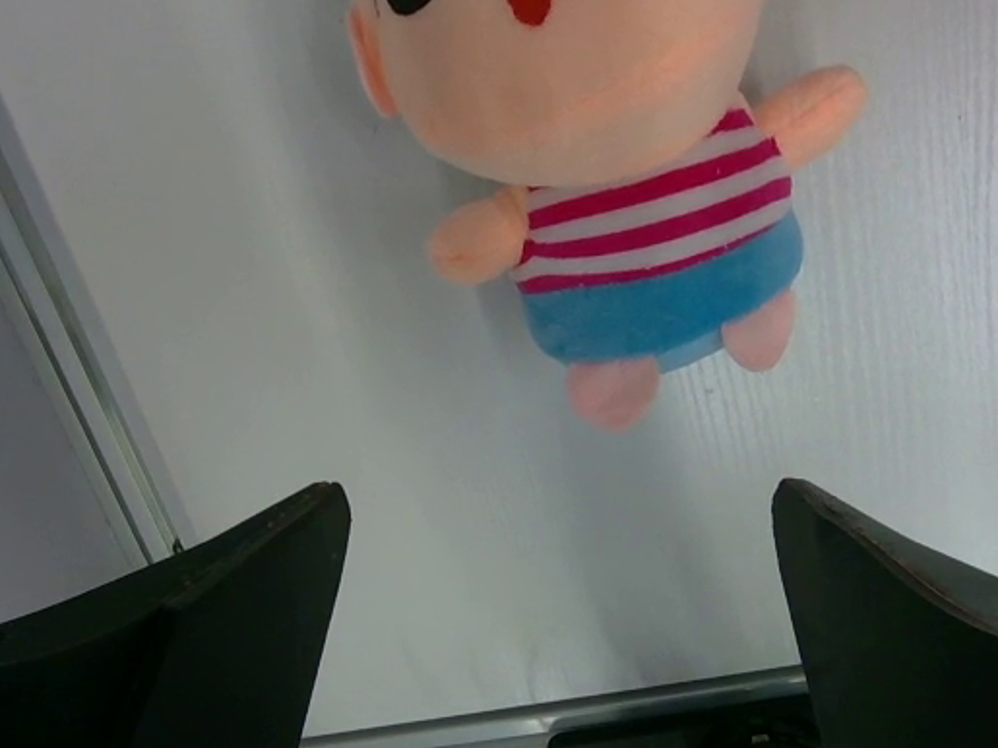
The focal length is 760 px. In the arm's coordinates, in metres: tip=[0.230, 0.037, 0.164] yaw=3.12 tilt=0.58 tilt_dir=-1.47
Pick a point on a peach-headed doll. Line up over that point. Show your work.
Peach-headed doll: pixel (566, 68)
Where the gripper would land: (584, 378)
Gap right in the image ≈ -0.003 m
Gap up in the image ≈ 0.086 m
Image right, in the arm's axes = (cos(yaw), sin(yaw)) = (cos(3.12), sin(3.12)) = (-1.000, 0.022)
Image up, in the arm's axes = (-sin(yaw), cos(yaw)) = (-0.022, -1.000)
Move = gap right * image right + gap up * image up = -0.003 * (-1.000, 0.022) + 0.086 * (-0.022, -1.000) = (0.001, -0.086) m
Target = tip + move = (0.230, 0.037) + (0.001, -0.086) = (0.231, -0.049) m
Distance to move = sqrt(0.001^2 + (-0.086)^2) = 0.086 m
Lined up before moving (within 0.02 m)? 0.086 >= 0.02, so no
